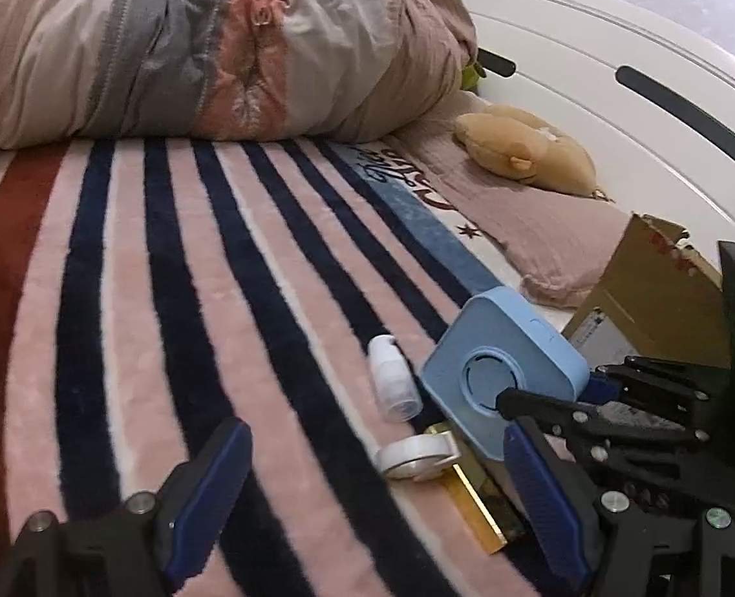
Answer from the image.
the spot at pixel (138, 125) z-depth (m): 0.40
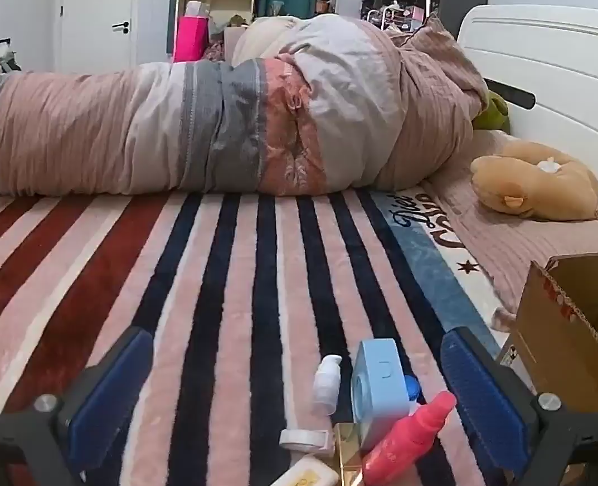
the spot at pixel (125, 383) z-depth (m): 0.08
